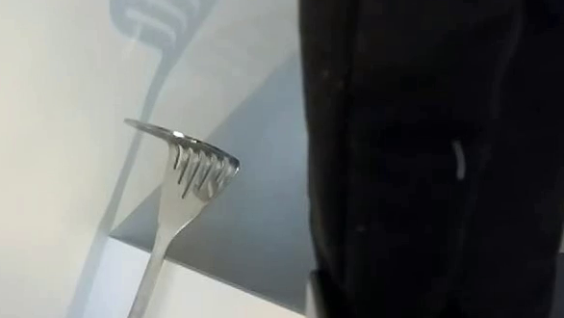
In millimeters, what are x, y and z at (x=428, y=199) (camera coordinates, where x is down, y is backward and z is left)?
(8, -136, -28)

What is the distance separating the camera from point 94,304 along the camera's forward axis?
0.60 meters

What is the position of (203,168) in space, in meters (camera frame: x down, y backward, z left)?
(0.007, -0.522, 0.059)

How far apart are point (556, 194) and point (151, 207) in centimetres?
53.0

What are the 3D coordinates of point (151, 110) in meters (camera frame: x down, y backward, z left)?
(-0.044, -0.642, 0.119)

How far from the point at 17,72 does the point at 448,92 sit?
0.45 meters

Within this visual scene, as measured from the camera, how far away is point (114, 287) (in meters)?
0.60

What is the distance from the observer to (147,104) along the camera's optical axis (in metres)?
0.64

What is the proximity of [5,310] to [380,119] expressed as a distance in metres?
0.49

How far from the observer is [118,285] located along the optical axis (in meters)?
0.59

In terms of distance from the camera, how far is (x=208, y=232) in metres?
0.74

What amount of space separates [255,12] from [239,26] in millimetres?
28

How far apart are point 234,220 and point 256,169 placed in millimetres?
62

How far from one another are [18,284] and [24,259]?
2.1cm

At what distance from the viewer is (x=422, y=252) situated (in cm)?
13.9

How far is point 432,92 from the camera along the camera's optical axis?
131 mm

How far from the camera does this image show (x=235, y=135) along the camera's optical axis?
2.437 ft

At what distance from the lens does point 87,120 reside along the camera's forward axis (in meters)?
0.58
